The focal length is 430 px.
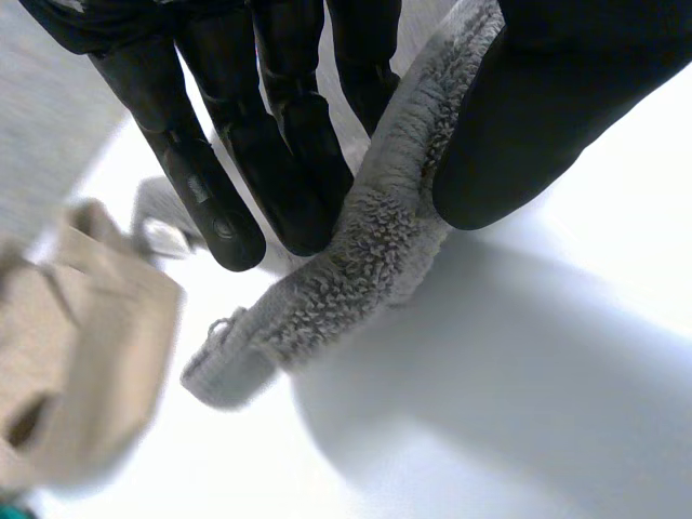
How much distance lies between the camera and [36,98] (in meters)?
0.572

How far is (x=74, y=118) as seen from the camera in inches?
23.83

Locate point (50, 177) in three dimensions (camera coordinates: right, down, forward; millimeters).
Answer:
(-429, -123, 608)

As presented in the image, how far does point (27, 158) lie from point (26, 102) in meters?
0.075

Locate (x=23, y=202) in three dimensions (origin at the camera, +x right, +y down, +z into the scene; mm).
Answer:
(-459, -86, 597)

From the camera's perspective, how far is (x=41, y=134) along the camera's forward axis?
587mm

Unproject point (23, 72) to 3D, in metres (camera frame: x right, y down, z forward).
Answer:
(-0.428, -0.252, 0.557)

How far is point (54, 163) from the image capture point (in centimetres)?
60.6

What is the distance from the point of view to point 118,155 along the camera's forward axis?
1.870 ft

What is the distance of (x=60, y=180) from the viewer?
616 mm

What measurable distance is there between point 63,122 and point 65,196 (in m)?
0.105

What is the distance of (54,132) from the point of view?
0.596 m

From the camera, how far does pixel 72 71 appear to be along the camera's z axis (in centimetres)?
58.9

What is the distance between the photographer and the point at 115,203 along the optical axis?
468 mm
